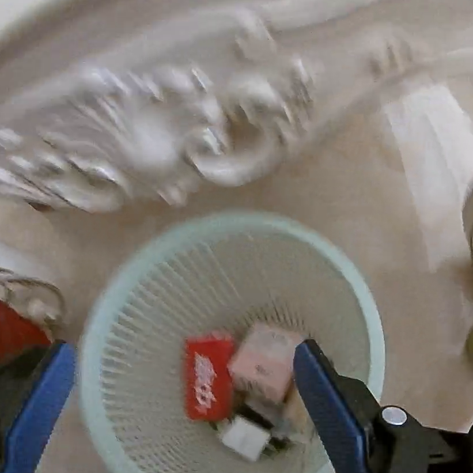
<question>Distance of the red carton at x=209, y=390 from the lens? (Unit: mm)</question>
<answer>392 mm.</answer>
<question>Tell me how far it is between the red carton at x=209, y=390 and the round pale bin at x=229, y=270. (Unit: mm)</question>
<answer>145 mm.</answer>
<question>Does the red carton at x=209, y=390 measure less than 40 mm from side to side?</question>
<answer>No.</answer>
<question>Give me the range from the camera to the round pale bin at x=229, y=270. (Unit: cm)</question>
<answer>37.6 cm.</answer>
